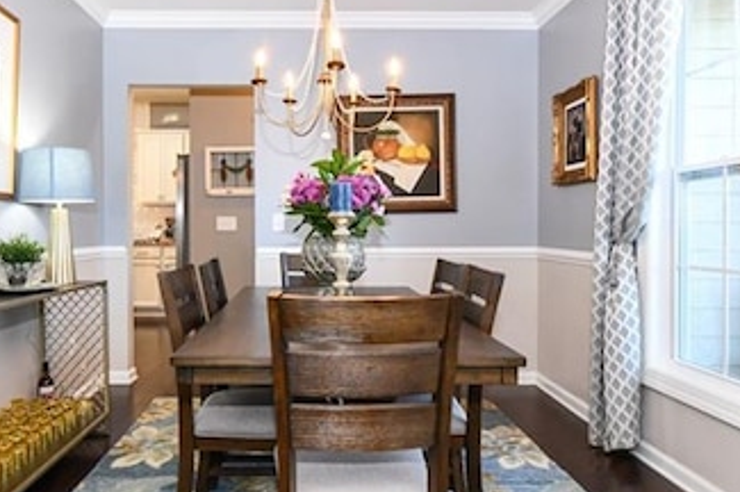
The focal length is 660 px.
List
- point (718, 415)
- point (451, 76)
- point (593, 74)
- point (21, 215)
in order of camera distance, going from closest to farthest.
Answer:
point (718, 415) → point (21, 215) → point (593, 74) → point (451, 76)

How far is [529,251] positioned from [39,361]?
312 cm

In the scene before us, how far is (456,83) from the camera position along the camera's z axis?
4522 millimetres

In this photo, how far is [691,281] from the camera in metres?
3.03

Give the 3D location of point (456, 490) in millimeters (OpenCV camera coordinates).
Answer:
(325, 950, 2617)

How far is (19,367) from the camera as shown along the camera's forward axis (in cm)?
305

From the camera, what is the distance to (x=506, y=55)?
4.55 m

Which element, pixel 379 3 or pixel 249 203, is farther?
pixel 249 203

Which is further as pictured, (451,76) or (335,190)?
(451,76)

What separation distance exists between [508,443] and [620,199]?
1.27 meters

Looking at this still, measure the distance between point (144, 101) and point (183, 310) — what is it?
561 centimetres

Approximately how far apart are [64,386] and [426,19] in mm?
3192

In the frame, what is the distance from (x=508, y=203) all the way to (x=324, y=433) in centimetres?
341

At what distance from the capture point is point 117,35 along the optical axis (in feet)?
14.1

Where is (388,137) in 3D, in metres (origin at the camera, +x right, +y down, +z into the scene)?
(0.06, -0.43, 2.65)

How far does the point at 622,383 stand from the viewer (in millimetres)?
3093

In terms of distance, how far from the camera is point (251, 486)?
2679 millimetres

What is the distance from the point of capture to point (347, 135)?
4.41 meters

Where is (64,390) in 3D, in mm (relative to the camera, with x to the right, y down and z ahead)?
(-1612, 759, 3364)

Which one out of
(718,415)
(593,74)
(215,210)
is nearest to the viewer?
(718,415)

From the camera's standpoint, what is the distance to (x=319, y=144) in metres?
4.49

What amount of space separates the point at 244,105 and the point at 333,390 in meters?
5.42

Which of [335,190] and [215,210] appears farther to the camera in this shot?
[215,210]
